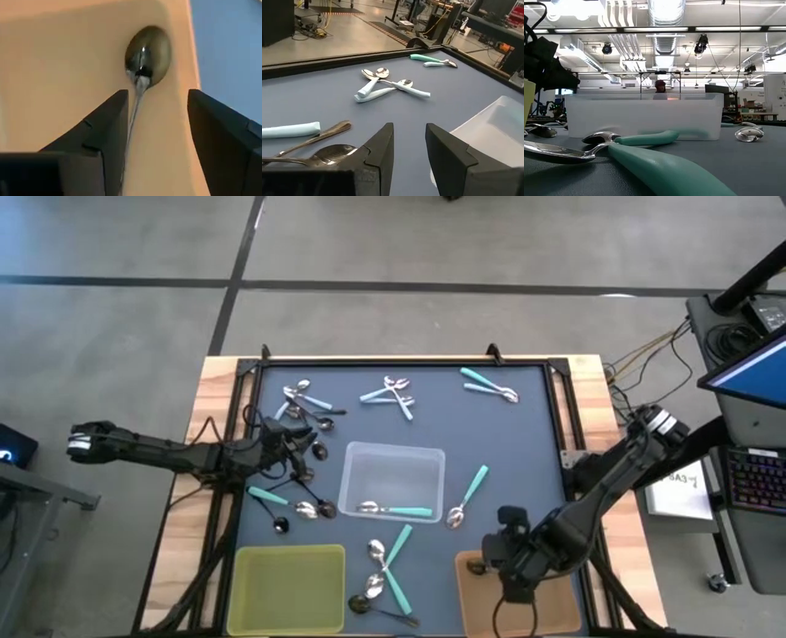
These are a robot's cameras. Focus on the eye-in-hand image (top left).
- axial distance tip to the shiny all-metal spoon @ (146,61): 4 inches.
